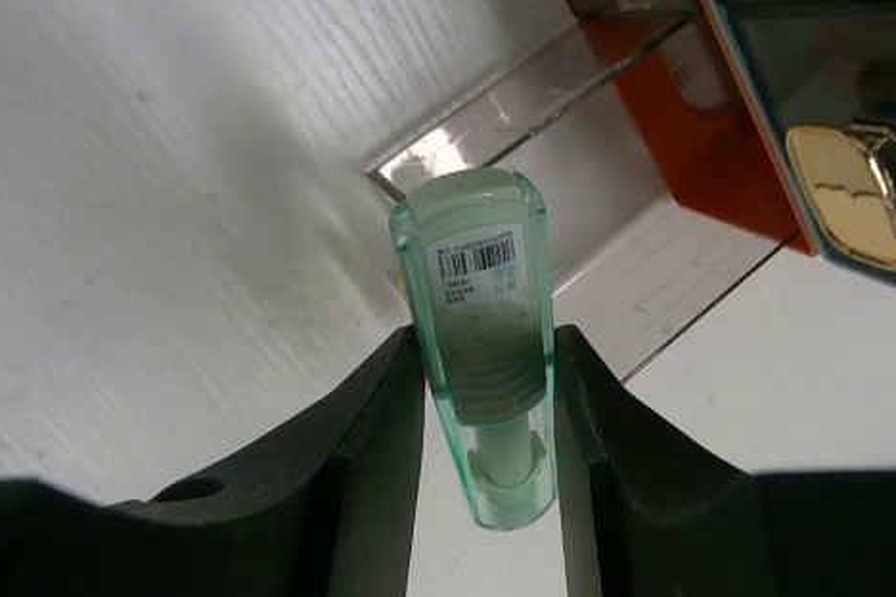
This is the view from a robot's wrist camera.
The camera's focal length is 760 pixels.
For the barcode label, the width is 0.016 meters.
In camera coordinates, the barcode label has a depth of 0.133 meters.
